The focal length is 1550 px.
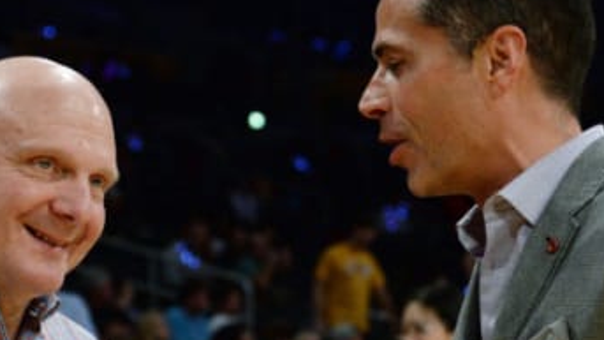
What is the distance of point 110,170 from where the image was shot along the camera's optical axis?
244cm

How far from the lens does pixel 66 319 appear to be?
108 inches

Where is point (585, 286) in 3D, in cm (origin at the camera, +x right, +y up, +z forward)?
(41, -17, 222)

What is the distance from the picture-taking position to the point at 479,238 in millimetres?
2612

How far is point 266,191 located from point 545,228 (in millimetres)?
12483

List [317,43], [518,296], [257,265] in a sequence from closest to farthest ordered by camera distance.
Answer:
1. [518,296]
2. [257,265]
3. [317,43]

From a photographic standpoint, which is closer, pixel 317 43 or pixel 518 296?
pixel 518 296

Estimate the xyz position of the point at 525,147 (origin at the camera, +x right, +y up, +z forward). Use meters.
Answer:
(0.35, 0.04, 2.46)

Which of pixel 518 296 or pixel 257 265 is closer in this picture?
pixel 518 296

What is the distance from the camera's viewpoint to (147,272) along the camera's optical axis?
12608 millimetres

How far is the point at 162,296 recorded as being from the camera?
39.0 ft

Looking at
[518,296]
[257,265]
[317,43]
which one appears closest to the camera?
[518,296]

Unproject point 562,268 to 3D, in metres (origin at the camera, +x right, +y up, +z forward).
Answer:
(0.38, -0.15, 2.29)

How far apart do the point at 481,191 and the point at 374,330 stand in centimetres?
1000

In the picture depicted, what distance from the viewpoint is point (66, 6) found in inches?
742

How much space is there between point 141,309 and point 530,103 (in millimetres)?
9645

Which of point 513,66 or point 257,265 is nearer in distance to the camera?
point 513,66

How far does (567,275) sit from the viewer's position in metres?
2.26

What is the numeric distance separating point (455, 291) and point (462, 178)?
3.49 m

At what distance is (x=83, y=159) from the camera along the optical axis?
93.7 inches

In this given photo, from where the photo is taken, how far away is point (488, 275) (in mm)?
2535

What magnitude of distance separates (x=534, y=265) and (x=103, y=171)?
0.68 m

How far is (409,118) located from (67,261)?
594 mm
